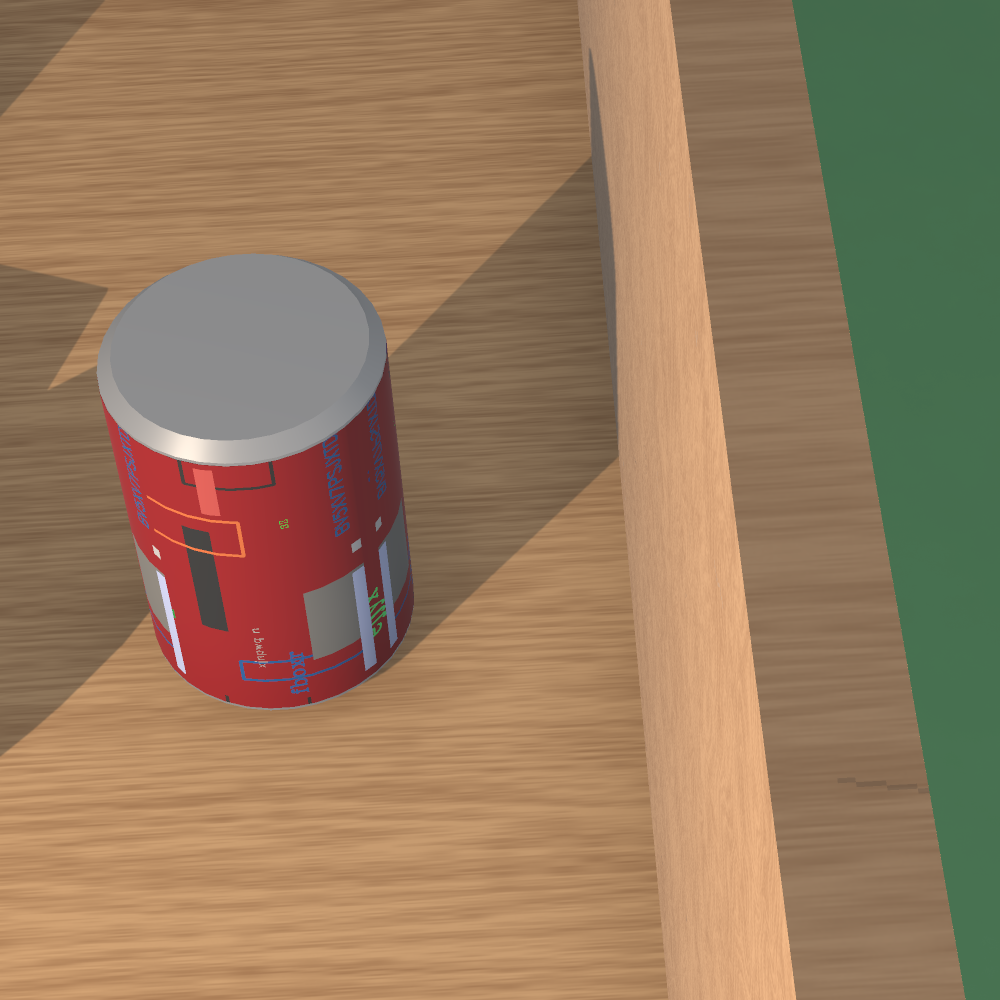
Find the distance between the point at (690, 286) and the camera. Roughly is fine. Write numbers in words. -> forty-three centimetres
Find the distance between the point at (329, 516) and the camera. Roughly is fine. Write numbers in words. -> sixty-nine centimetres
From this vantage point, how far off is the point at (194, 356)? Roughly is fine. Write numbers in words. -> sixty-eight centimetres
Guess how far the can near (261, 477) is from the lens. Roughly is fine. Write numbers in words. -> sixty-seven centimetres
What distance is the point at (470, 550) from the camera at? Roughly is fine. Write numbers in words. -> seventy-eight centimetres
closer one? the point at (233, 39) / the point at (310, 551) -> the point at (310, 551)
